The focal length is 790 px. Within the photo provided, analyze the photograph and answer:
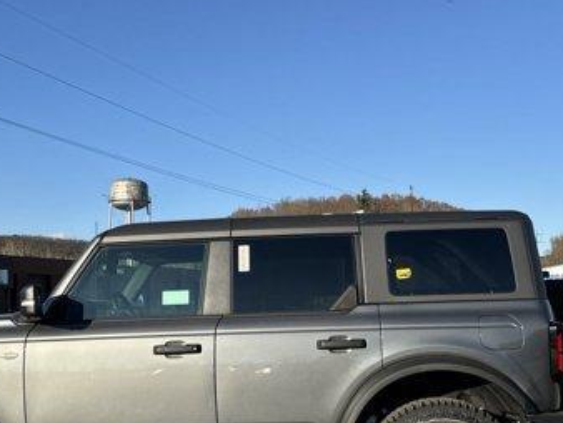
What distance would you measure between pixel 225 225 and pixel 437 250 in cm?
139

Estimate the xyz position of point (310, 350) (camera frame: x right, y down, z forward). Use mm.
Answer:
(178, 850, 4773)

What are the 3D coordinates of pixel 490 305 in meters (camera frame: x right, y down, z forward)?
(1.29, 0.58, 4.88)

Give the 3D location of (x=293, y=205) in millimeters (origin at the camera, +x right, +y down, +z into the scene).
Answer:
(1012, -423, 65110)

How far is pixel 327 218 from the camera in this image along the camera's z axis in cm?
529

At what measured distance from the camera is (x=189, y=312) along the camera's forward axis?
5.04m

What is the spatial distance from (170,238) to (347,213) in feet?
3.89

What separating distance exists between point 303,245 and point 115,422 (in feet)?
5.39

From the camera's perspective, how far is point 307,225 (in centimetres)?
523

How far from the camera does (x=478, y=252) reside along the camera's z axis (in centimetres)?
510

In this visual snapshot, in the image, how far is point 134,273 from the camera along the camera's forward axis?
17.1 feet

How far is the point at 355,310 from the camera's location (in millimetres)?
4907

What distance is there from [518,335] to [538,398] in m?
0.40

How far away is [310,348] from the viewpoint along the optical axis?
477 cm

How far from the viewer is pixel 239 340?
15.8 ft

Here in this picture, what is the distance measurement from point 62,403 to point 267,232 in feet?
5.57

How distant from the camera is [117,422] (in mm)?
4773

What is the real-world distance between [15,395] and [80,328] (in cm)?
57
